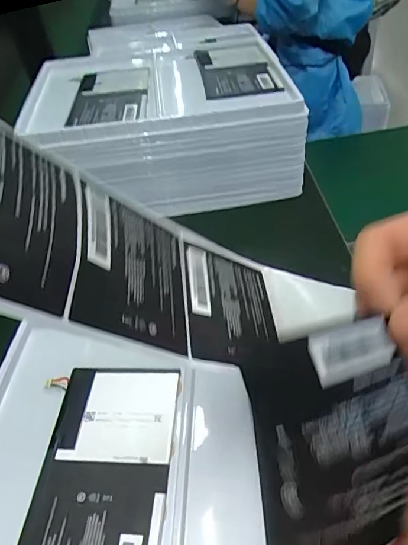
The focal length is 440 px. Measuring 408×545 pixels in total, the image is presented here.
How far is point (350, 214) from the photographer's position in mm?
1221

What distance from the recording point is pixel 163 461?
1.023ft

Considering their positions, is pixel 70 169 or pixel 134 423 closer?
pixel 70 169

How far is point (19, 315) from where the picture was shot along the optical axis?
165 mm

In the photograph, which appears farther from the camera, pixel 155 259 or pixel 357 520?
pixel 155 259

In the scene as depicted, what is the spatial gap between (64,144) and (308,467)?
425 mm

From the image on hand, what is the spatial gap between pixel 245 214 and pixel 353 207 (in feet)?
2.458

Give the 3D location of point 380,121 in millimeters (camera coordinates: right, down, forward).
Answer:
(660, -563, 1635)

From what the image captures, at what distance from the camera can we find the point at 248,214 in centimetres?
55.7

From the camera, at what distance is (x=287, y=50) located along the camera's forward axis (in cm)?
103.4

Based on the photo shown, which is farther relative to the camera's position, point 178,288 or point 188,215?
point 188,215

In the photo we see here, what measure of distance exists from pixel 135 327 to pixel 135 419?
15.0 cm

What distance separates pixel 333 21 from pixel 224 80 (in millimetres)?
640

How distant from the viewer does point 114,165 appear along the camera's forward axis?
1.614ft

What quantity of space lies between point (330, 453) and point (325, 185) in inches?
42.50

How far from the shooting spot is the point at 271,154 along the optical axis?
50.5 cm

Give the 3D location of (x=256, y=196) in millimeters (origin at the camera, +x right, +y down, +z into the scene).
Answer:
(65, -93, 538)

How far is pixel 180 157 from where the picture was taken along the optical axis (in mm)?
496

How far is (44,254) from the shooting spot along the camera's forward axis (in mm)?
177

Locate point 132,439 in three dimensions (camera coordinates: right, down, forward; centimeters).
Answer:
(-5.3, 12.3, 32.3)

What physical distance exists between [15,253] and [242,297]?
162 millimetres

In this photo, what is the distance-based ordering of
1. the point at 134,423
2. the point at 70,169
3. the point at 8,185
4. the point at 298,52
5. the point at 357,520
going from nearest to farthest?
1. the point at 357,520
2. the point at 8,185
3. the point at 70,169
4. the point at 134,423
5. the point at 298,52

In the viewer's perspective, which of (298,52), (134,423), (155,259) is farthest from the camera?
(298,52)
